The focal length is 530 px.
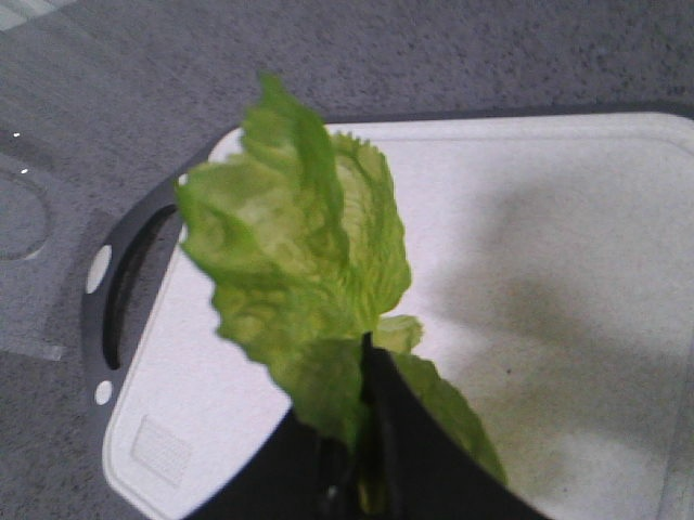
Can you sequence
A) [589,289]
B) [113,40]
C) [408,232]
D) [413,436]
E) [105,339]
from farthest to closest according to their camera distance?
[113,40], [105,339], [408,232], [589,289], [413,436]

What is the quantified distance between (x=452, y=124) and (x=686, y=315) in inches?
5.23

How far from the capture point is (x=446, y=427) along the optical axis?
0.129m

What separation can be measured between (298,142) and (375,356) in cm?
4.6

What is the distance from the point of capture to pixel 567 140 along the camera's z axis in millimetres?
224

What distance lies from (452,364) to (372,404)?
137mm

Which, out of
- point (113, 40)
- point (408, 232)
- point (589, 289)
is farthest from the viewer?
point (113, 40)

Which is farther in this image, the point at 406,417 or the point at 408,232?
the point at 408,232

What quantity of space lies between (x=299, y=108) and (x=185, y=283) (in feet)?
0.848

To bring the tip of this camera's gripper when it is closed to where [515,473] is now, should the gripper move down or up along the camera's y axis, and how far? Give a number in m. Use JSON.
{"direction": "down", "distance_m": 0.049}

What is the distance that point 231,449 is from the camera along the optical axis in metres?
0.273

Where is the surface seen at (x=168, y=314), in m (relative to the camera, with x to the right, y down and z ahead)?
(-0.110, 0.042, 0.338)

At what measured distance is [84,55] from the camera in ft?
1.931

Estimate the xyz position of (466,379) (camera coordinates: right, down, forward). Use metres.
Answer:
(0.049, 0.053, 0.214)

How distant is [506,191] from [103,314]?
0.277m

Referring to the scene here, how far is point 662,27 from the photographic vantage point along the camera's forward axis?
8.83 inches

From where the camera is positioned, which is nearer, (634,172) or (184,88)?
(634,172)

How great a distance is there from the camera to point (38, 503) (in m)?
0.357

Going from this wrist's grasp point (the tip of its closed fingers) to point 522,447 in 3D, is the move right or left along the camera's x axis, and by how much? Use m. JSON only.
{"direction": "right", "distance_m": 0.061}

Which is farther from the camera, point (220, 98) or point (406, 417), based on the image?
point (220, 98)

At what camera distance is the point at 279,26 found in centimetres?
39.0

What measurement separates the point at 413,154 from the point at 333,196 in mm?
174

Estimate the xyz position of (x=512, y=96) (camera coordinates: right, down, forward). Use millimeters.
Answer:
(80, -72, 255)

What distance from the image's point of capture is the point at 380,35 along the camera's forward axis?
0.324 meters

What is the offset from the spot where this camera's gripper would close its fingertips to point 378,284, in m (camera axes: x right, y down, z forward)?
(0.005, -0.023, 0.008)

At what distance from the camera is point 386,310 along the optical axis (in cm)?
12.7

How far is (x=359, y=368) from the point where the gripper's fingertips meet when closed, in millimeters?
19
